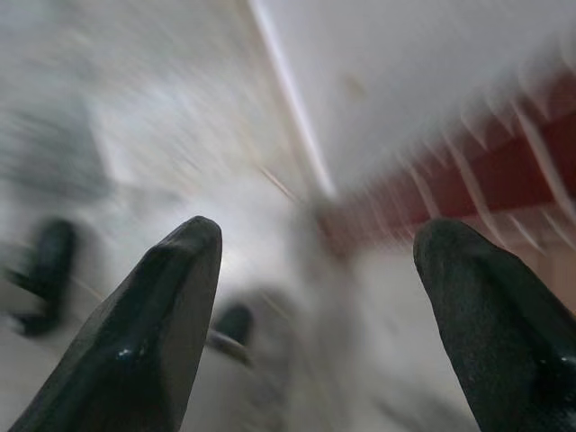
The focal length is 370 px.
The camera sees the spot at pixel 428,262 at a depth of 0.10 metres.
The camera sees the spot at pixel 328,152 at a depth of 0.51 metres.
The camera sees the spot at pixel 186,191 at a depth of 0.64 metres.
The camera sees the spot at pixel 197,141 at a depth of 0.65 metres.
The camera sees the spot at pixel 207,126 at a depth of 0.65 metres.
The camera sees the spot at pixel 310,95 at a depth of 0.50 metres.
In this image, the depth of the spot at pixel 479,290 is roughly 0.07 metres.
